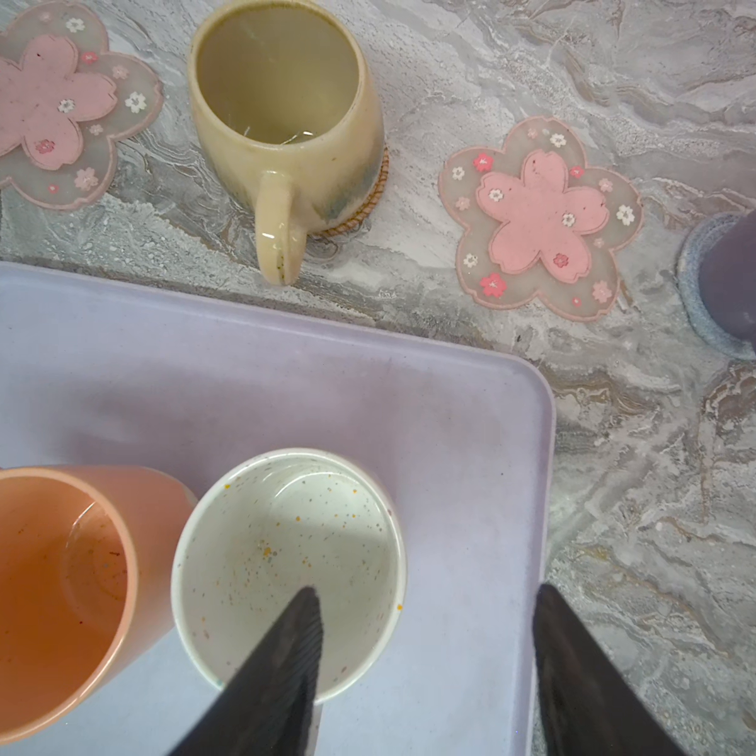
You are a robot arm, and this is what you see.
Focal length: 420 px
- What's the sideways correction so the jaws line up with the speckled white cup at (x=292, y=523)? In cm, please. No need to be exact. Leave out the unit. Positive means right.
= -8
- To point the jaws dead-on at the beige cup at (x=284, y=101), how much should they move horizontally and vertically in the gripper's frame? In cm, please. No need to be exact. Leave out the unit. Count right and up as positive.
= (-8, 11)
- Please estimate how far the beige cup at (x=284, y=101) lies ahead of the gripper tips along its pointing axis. In cm, please. No need to be exact. Leave out the unit.
= 23
